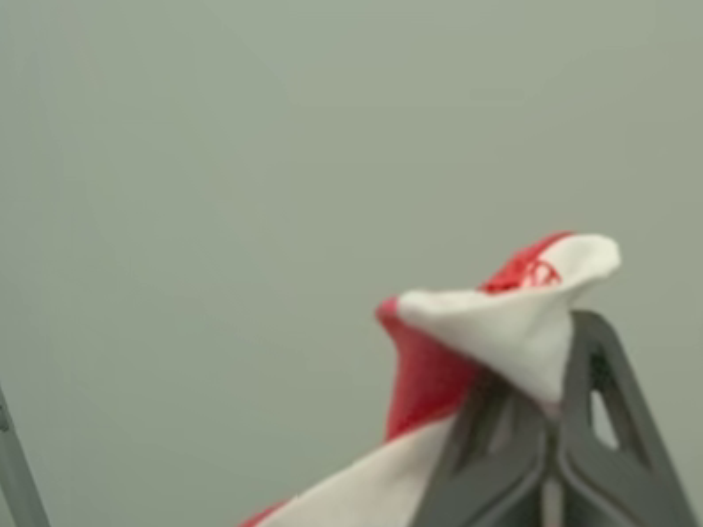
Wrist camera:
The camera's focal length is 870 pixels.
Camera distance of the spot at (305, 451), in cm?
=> 89.1 centimeters
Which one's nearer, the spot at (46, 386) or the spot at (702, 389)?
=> the spot at (702, 389)
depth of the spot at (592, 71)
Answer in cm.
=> 62.8 centimeters
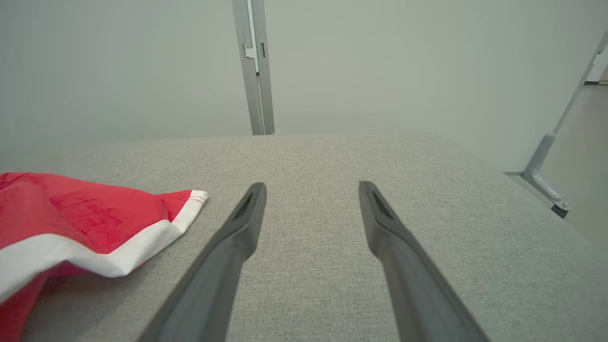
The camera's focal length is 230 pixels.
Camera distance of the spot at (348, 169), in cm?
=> 33.9 centimeters
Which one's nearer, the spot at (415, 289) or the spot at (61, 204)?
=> the spot at (415, 289)
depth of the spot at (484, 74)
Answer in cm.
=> 69.5 centimeters
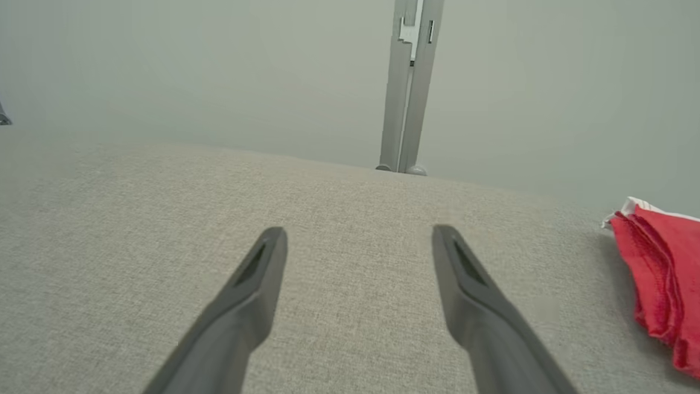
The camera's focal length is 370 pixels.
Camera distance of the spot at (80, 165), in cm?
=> 39.3 centimeters
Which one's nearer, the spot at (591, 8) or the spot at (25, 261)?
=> the spot at (25, 261)
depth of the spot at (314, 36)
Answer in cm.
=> 65.8 centimeters
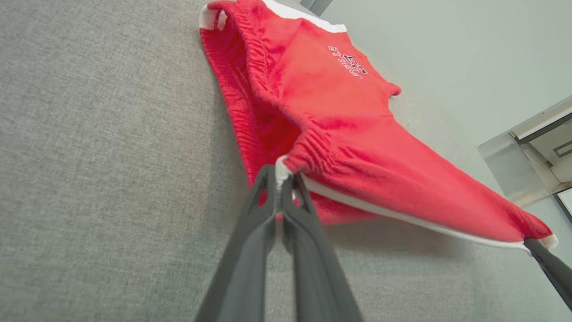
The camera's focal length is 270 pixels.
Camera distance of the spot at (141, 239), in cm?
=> 13.0 centimeters
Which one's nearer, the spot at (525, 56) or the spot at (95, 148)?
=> the spot at (95, 148)
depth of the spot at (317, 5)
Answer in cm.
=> 72.5 centimeters
